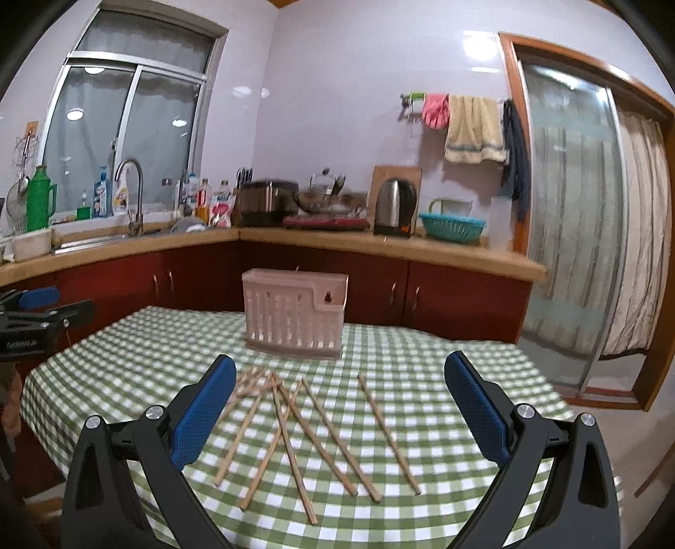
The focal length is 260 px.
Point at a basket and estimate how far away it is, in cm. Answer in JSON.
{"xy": [294, 311], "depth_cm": 43.8}
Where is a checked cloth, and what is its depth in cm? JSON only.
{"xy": [134, 365], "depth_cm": 35.2}
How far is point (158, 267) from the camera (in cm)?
72.9
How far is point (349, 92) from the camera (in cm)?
123.3
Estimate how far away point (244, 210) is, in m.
1.144
